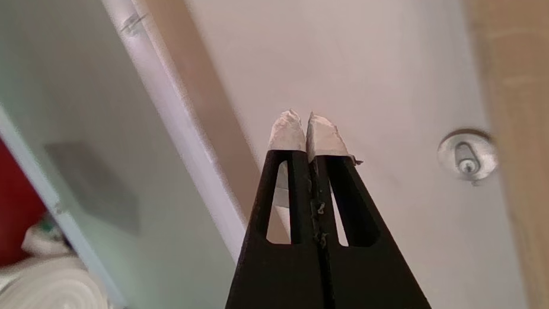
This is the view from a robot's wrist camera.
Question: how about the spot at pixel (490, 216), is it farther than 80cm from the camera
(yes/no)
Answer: no

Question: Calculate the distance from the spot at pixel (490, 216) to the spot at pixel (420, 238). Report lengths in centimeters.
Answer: Measured in 3D, the distance from the spot at pixel (490, 216) to the spot at pixel (420, 238) is 8.2cm.

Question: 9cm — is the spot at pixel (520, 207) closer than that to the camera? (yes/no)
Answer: no

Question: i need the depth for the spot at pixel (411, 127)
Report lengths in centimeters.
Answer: The spot at pixel (411, 127) has a depth from the camera of 40.1cm.

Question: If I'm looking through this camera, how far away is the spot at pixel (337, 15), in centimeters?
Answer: From the viewpoint of this photo, the spot at pixel (337, 15) is 38.7cm away.

